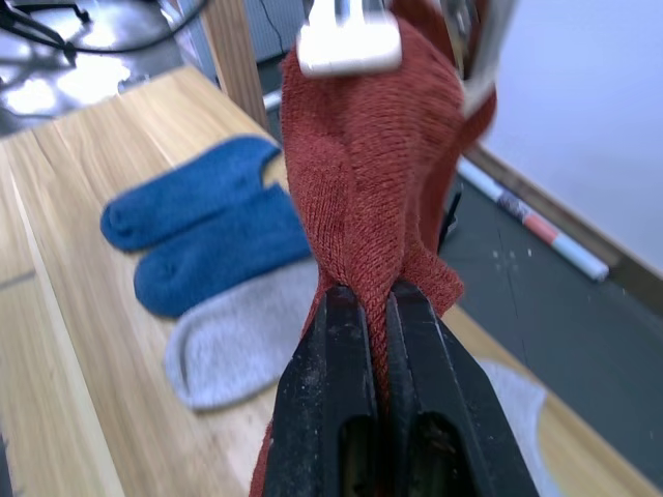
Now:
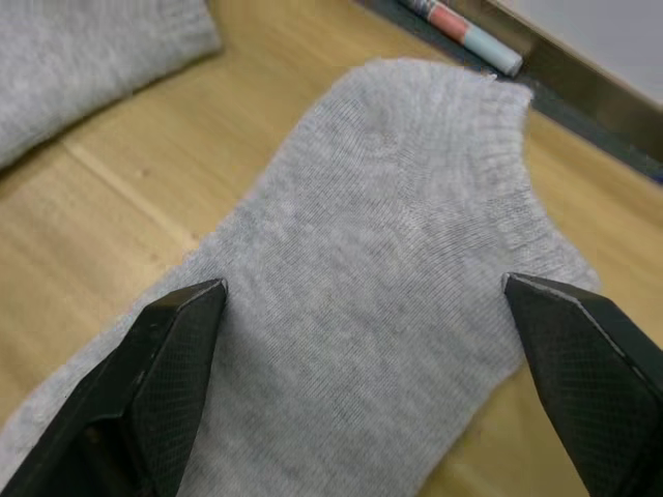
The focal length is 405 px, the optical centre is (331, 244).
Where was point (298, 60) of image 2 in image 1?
hidden
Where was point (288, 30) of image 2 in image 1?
hidden
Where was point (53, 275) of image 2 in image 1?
hidden
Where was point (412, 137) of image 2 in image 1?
hidden
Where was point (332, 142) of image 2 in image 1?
hidden
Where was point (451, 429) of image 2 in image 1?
out of view
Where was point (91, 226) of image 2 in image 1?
hidden
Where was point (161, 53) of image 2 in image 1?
hidden
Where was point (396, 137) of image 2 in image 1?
hidden
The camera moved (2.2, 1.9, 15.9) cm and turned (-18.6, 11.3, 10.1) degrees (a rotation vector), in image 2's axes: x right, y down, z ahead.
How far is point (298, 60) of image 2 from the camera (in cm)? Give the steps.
In image 1: hidden, so can't triangulate
Depth ≈ 15.8 cm
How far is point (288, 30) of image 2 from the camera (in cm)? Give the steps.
In image 1: hidden, so can't triangulate
Depth ≈ 16.6 cm
